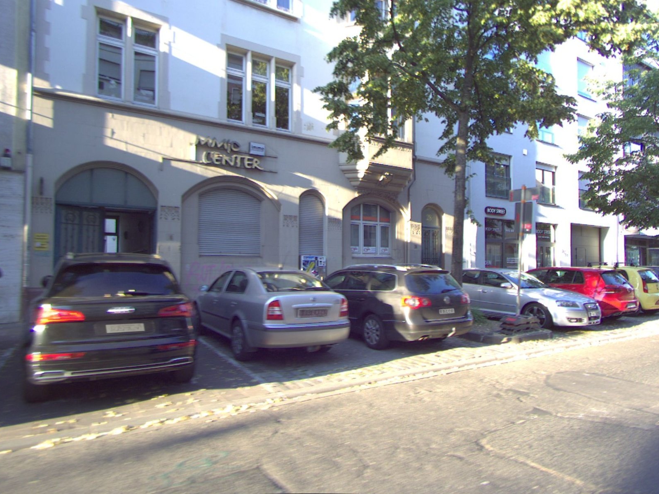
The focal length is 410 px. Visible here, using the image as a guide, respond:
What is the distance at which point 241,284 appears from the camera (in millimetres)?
7113

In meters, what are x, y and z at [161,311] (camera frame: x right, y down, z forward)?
(-1.92, 0.70, 4.55)

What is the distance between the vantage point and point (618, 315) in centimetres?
1181

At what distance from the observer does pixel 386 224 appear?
15.8 meters

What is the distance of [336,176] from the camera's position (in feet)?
46.1

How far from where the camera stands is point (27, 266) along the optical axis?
9282mm

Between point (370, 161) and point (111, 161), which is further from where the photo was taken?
point (370, 161)

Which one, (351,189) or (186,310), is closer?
(186,310)

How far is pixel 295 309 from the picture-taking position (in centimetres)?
590

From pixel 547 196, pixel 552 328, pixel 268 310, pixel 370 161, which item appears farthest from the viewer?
pixel 547 196

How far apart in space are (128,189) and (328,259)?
6.47 metres

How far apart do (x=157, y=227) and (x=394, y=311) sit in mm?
7136

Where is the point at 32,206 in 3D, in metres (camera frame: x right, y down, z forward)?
(-7.07, -0.94, 9.40)

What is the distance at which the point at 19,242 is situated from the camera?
30.2 feet

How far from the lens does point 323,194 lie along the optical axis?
45.1 ft

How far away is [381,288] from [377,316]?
0.49m

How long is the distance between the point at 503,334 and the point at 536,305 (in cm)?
219

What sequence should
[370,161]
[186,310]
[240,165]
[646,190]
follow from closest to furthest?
[186,310]
[240,165]
[370,161]
[646,190]

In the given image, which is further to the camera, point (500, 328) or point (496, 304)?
point (496, 304)

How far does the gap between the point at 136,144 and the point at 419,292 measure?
8357 millimetres

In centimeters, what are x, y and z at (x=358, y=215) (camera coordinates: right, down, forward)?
(107, -111, 1509)

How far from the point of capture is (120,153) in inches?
409

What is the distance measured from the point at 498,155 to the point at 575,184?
48.4 ft
